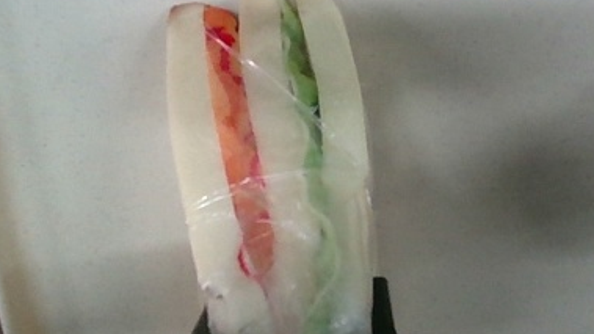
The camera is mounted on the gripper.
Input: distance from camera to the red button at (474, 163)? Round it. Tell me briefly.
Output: I can't see the red button here.
